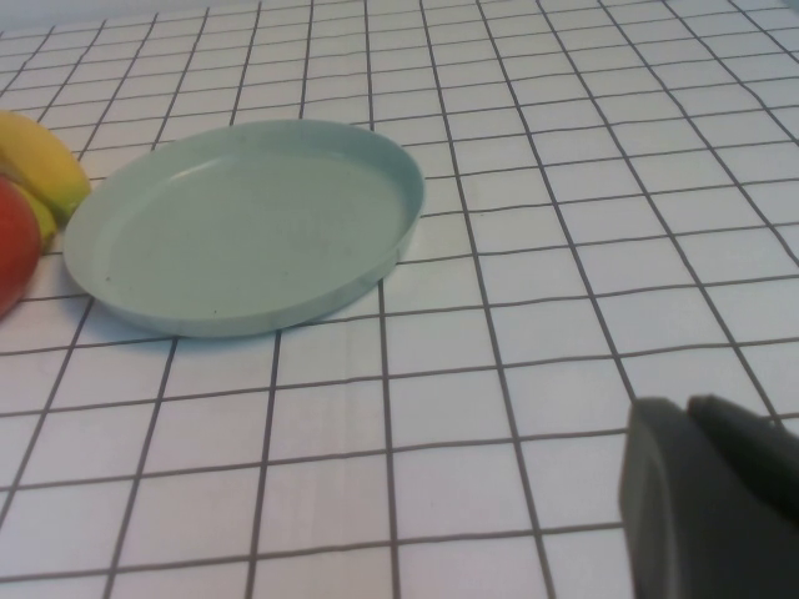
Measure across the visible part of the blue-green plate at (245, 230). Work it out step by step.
Physical size ≈ 19.4 cm
Edge pixels: (67, 265), (422, 194)
Size in pixels = √((422 − 67)² + (265 − 194)²) = 362 px
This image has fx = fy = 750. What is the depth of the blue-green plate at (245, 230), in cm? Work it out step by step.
Depth = focal length × physical size / size in pixels = 750 × 19.4 / 362 = 40.2 cm
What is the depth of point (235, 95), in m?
0.607
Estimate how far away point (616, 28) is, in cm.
64.3
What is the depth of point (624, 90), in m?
0.547
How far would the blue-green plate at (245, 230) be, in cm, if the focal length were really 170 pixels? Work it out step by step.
Depth = focal length × physical size / size in pixels = 170 × 19.4 / 362 = 9.1 cm
